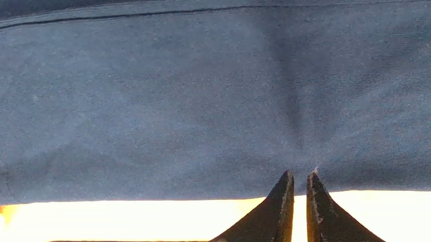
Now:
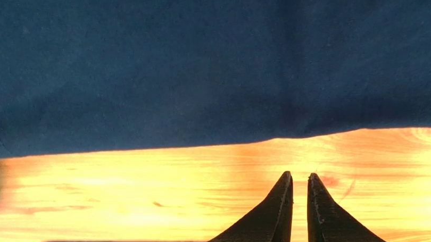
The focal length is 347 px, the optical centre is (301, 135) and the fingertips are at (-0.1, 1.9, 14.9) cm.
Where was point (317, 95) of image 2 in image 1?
[310, 158]
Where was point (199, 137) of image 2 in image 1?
[197, 193]
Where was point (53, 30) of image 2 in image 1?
[61, 98]
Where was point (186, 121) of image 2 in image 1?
[185, 178]
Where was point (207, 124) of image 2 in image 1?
[205, 181]
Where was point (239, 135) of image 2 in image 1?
[235, 192]
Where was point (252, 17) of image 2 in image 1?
[247, 94]
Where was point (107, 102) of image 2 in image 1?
[110, 159]
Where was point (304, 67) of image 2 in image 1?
[297, 135]
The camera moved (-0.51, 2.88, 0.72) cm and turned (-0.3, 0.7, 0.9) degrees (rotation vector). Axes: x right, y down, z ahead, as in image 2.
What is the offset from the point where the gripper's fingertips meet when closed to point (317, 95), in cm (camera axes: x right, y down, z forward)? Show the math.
Same point in image 1: (310, 158)
Lens distortion: small
Corrected for the turn = (310, 158) rotated by (0.3, -0.7, -0.9) degrees = (306, 156)
Disparity in y = 156 − 95 = 61 px
Pixels from centre = 156 − 135 = 21 px
Depth = (focal length × move down − pixels from centre × move ahead) ÷ disparity = (347 × 2.88 − 21 × 0.72) ÷ 61 = (999.36 − 15.12) ÷ 61 = 984.24 ÷ 61 = 16.1 cm
Right of the camera = (x − centre x) × depth ÷ focal length = (317 − 301) × 16.1 ÷ 347 = 0.7 cm
Down from the camera = (y − centre y) × depth ÷ focal length = (95 − 135) × 16.1 ÷ 347 = -1.9 cm
Offset = (right, down, depth) − fingertips = (0.7, -1.9, 16.1) − (-0.1, 1.9, 14.9) = (0.8, -3.8, 1.2) cm
If I closed now, would that point be between the fingertips? no
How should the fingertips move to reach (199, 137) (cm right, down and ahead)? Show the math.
Same point in image 1: (197, 193)
Lens distortion: small
Corrected for the turn = (197, 193) rotated by (0.3, -0.7, -0.9) degrees = (193, 193)
Disparity in y = 193 − 137 = 56 px
Pixels from centre = 193 − 135 = 58 px
Depth = (focal length × move down − pixels from centre × move ahead) ÷ disparity = (347 × 2.88 − 58 × 0.72) ÷ 56 = (999.36 − 41.76) ÷ 56 = 957.6 ÷ 56 = 17.1 cm
Right of the camera = (x − centre x) × depth ÷ focal length = (199 − 301) × 17.1 ÷ 347 = -5.0 cm
Down from the camera = (y − centre y) × depth ÷ focal length = (137 − 135) × 17.1 ÷ 347 = 0.1 cm
Offset = (right, down, depth) − fingertips = (-5.0, 0.1, 17.1) − (-0.1, 1.9, 14.9) = (-4.9, -1.8, 2.2) cm
If I closed now, would that point be between the fingertips? no
